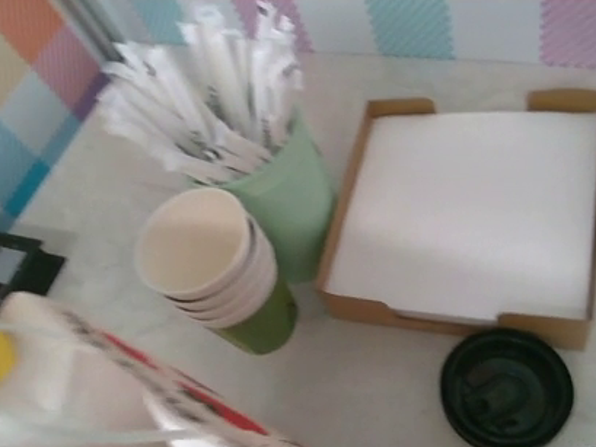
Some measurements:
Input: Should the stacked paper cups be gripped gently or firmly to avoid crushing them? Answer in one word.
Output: Gently
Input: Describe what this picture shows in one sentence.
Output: A slightly blurry view of a light countertop with a green container of wrapped straws, a stack of paper cups, a cardboard box of white paper sheets or napkins, and a black cup lid, with a colourful patterned wall behind.
Input: Find the distance between the loose black lid at [506, 389] and the camera. (Unit: centimetres)
Output: Depth: 41.7 centimeters.
Input: Determine whether the loose black lid at [506, 389] is wider than 20 centimeters. True or false?
Output: False
